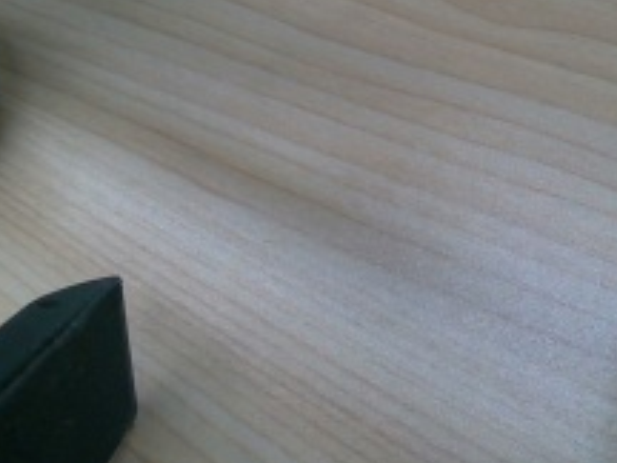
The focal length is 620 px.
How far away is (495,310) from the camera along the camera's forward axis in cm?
10.2

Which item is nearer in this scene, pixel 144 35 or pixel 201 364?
pixel 201 364

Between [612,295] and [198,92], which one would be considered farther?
[198,92]

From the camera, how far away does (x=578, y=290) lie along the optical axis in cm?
10.2

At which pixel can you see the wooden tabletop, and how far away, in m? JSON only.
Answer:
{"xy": [464, 127], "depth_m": 0.121}

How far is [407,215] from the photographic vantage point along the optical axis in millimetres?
112

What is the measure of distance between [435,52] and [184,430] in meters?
0.090

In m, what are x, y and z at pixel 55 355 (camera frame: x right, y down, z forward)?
(-0.026, 0.013, 0.067)

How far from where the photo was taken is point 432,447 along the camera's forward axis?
0.092 metres

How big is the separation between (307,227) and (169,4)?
68 mm

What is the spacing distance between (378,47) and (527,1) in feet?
0.119

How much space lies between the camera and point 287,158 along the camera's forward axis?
0.121m

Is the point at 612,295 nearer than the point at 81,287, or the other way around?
the point at 81,287

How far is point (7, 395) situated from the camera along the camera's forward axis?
5.9 cm

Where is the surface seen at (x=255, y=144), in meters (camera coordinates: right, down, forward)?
(-0.010, -0.017, 0.123)

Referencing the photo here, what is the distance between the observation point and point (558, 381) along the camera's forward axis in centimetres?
9.5

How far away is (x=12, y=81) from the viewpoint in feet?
0.447
